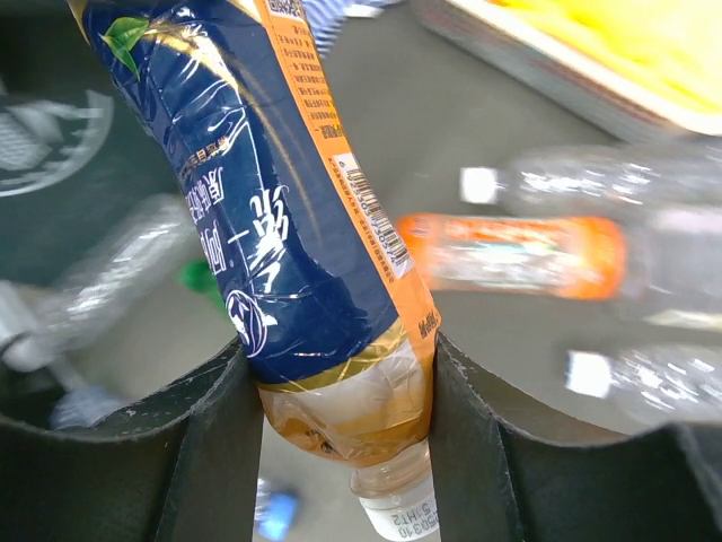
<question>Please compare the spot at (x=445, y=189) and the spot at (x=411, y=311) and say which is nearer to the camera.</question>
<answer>The spot at (x=411, y=311).</answer>
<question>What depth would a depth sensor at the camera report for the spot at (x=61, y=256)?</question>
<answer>Roughly 40.2 centimeters.</answer>
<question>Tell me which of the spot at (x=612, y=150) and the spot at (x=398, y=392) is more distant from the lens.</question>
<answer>The spot at (x=612, y=150).</answer>
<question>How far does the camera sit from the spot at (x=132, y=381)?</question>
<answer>Roughly 42.9 centimeters.</answer>
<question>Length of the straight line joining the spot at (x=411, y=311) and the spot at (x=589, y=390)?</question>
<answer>Roughly 27.3 centimeters.</answer>
